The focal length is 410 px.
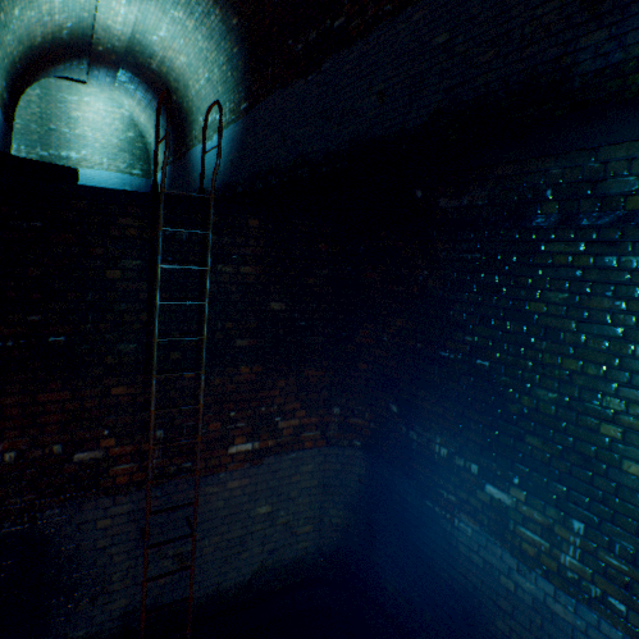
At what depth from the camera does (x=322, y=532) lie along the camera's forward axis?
16.8 ft

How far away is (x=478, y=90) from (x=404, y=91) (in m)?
0.99

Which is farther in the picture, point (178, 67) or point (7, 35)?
point (178, 67)

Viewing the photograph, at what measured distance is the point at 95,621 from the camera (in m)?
3.89

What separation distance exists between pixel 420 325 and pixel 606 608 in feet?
7.86

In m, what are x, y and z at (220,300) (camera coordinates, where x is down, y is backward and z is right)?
(-0.20, -3.96, -0.98)

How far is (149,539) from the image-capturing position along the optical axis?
12.2ft

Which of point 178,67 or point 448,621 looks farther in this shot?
point 178,67

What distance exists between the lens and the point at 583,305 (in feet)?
9.94

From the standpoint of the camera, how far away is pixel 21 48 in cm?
845

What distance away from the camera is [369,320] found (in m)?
4.70

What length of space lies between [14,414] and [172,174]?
1208cm

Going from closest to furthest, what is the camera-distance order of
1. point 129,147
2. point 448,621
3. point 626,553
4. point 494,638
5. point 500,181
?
1. point 626,553
2. point 500,181
3. point 494,638
4. point 448,621
5. point 129,147

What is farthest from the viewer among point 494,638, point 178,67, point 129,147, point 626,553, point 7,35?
point 129,147

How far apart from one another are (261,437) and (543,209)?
3405 millimetres

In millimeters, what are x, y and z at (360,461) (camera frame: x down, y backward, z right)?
(1616, -4953, 449)

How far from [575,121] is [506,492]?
2.92 m

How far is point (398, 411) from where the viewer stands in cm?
459

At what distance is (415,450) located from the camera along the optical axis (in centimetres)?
443

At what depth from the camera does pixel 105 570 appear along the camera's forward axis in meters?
3.85

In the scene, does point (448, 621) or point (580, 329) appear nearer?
point (580, 329)

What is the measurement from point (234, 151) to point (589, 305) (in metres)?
7.58

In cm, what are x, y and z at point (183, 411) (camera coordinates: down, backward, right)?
(87, -397, -132)
